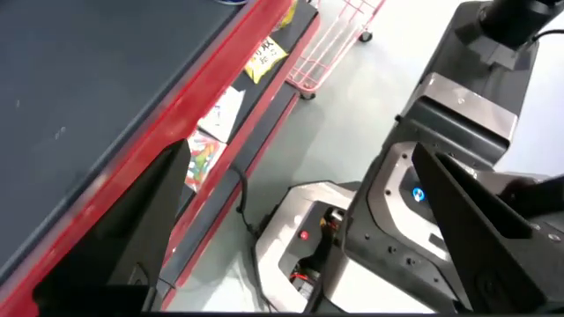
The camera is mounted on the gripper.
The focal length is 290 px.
Question: What depth does the camera see the pink cart @ x=339, y=40 at? Roughly is fine.
Answer: 145 cm.

Question: What distance separates the surface at x=148, y=111 from the pink cart @ x=339, y=40? Roughly is fine.
Answer: 141 cm.

Question: depth of the surface at x=370, y=276
Roughly is fine.
Answer: 31 cm.

Question: Which lies at the greater depth: the surface at x=200, y=246 or the surface at x=116, y=54?
Answer: The surface at x=200, y=246.

